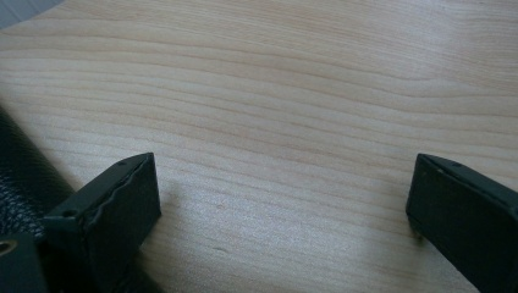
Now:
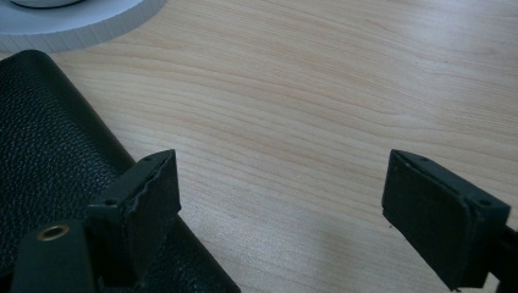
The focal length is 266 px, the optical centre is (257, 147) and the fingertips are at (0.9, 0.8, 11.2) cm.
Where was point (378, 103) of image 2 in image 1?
[400, 66]
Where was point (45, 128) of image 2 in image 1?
out of view
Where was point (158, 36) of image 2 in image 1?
[100, 4]
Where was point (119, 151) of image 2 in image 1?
[44, 172]
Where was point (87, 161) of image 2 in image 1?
out of view
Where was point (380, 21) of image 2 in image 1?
out of view
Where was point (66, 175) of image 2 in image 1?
out of view
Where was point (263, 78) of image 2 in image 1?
[245, 48]
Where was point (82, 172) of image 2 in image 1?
out of view
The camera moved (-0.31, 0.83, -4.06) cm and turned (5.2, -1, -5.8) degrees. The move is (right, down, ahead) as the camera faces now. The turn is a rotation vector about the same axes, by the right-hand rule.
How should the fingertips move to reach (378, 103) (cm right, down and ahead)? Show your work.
Match in image 1: (400, 66)
Lens distortion: small
Corrected for the turn = (400, 66) rotated by (-5.2, 1, 5.8) degrees = (409, 106)
Disparity in x = 409 - 378 = 31 px
Pixels from centre = 409 - 257 = 152 px
Depth = (focal length * move right - pixels from centre * move ahead) / disparity = (266 * (-0.31) - 152 * (-4.06)) / 31 = (-82.46 - (-617.12)) / 31 = 534.66 / 31 = 17.2 cm
Right of the camera = (x - centre x) * depth / focal length = (378 - 257) * 17.2 / 266 = 7.8 cm
Down from the camera = (y - centre y) * depth / focal length = (103 - 147) * 17.2 / 266 = -2.8 cm
Offset = (right, down, depth) - fingertips = (7.8, -2.8, 17.2) - (0.9, 0.8, 11.2) = (6.9, -3.6, 6.0) cm
Between the fingers? no
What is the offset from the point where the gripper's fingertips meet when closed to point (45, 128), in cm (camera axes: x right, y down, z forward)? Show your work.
Match in image 1: out of view, so can't triangulate
Estimated depth ~ 13.1 cm
Right of the camera ~ -10.6 cm
Down from the camera ~ -0.9 cm
Offset = (right, down, depth) - fingertips = (-10.6, -0.9, 13.1) - (0.9, 0.8, 11.2) = (-11.5, -1.7, 1.9) cm
Between the fingers? no
